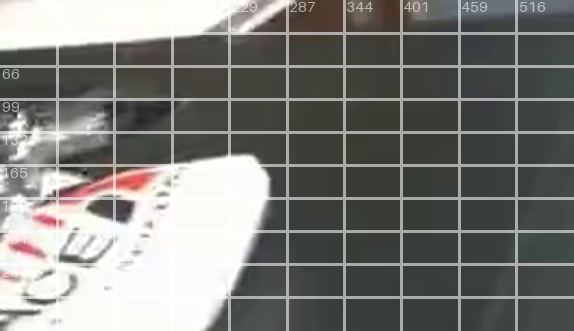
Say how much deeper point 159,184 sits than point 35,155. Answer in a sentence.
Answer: How much farther point 159,184 is than point 35,155 from the camera: 23.9 centimetres.
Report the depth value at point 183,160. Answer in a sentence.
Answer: From the viewpoint of this photo, point 183,160 is 57.6 centimetres away.
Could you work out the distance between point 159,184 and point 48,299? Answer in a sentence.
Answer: The 3D distance between point 159,184 and point 48,299 comes to 10.5 centimetres.
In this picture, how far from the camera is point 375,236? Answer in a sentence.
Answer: Point 375,236 appears at a camera distance of 40.3 centimetres.
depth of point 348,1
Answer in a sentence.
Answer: The z-distance from the camera to point 348,1 is 136.5 centimetres.
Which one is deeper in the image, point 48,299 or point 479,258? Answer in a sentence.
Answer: Of point 479,258 and point 48,299, the more remote from the camera is point 48,299.
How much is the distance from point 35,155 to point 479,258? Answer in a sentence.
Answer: The vector from point 35,155 to point 479,258 has a length of 21.6 centimetres.
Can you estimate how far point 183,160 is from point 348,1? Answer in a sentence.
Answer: A straight line from point 348,1 to point 183,160 would be 87.0 centimetres long.
